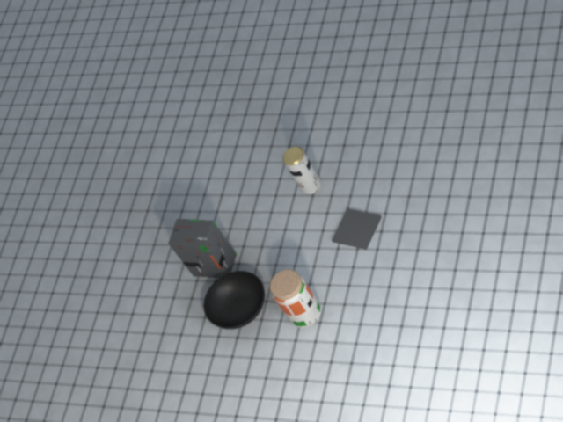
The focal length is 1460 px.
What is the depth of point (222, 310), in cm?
339.0
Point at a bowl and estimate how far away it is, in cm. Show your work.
Position in the image: (234, 300)
Edge pixels: (204, 300), (264, 300)
Apparent span = 264 − 204 = 60 px
True span ≈ 14.1 cm
Distance from the camera = focal length × true span / apparent span = 1460 × 14.1 / 60 = 343.1 cm
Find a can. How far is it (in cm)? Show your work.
Position in the image: (302, 170)
Edge pixels: (292, 176), (310, 165)
Apparent span = √((310 − 292)² + (176 − 165)²) = 21 px
True span ≈ 5.0 cm
Distance from the camera = focal length × true span / apparent span = 1460 × 5.0 / 21 = 347.6 cm
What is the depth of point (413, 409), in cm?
308.7
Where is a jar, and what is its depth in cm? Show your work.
Position in the image: (295, 298)
Edge pixels: (281, 307), (309, 289)
Apparent span = √((309 − 281)² + (307 − 289)²) = 33 px
True span ≈ 7.4 cm
Distance from the camera = focal length × true span / apparent span = 1460 × 7.4 / 33 = 327.4 cm
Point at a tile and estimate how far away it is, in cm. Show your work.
Position in the image: (356, 229)
Edge pixels: (348, 246), (364, 212)
Apparent span = √((364 − 348)² + (246 − 212)²) = 38 px
True span ≈ 9.1 cm
Distance from the camera = focal length × true span / apparent span = 1460 × 9.1 / 38 = 349.6 cm
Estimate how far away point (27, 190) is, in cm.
382.8
